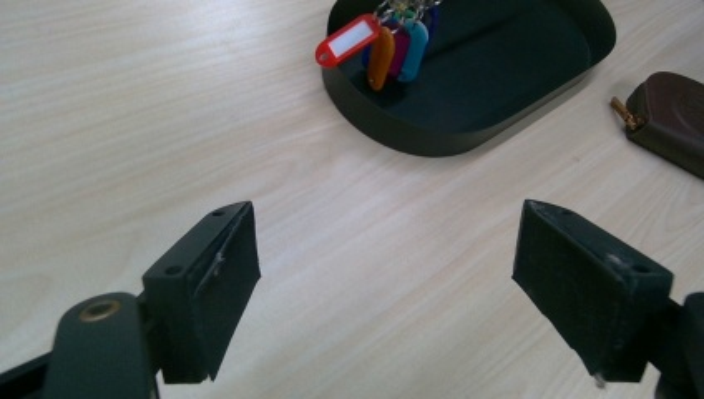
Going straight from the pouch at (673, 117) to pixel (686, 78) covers 6.2 centimetres.
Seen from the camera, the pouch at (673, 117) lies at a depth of 28.9 centimetres.
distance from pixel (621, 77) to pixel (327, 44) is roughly 30.1 centimetres
